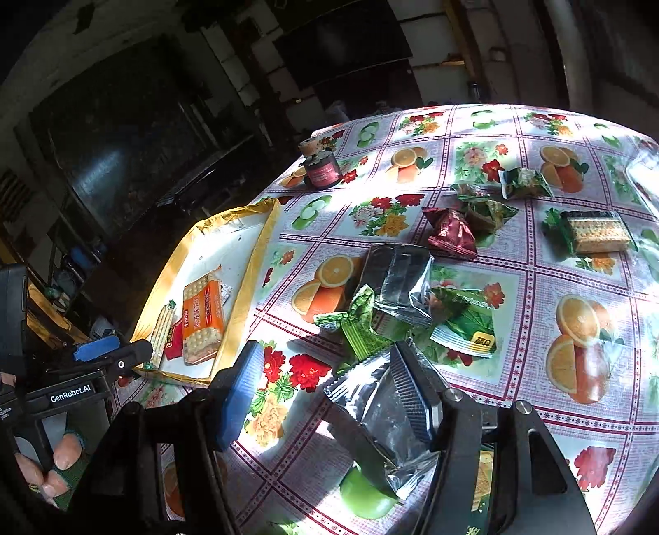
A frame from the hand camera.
(1) Looking at this photo, would you say the silver packet seen at column 379, row 416 is nearer to the camera than the silver bag seen at column 398, row 284? Yes or no?
Solution: yes
(2) Looking at this photo, would you say the dark jar seen at column 321, row 167 is nearer to the camera than point column 217, row 329? Yes or no?
Solution: no
(3) Looking at this photo, would you say the yellow-rimmed tray seen at column 251, row 264 is nearer to the camera than the maroon packet seen at column 451, row 233? Yes or no?
Solution: no
(4) Looking at this photo, would you say point column 169, row 247 is nearer to the camera than the orange cracker pack seen at column 203, row 315? Yes or no?
Solution: no
(5) Looking at this photo, would you say point column 512, row 234 is nearer to the camera than point column 244, row 248? Yes or no?
Solution: yes
(6) Looking at this photo, would you say point column 164, row 303 is nearer to the camera than point column 487, row 393? Yes or no?
Solution: no
(7) Does point column 313, row 221 sit beyond the 10 inches mark from the camera? Yes or no?
Solution: yes
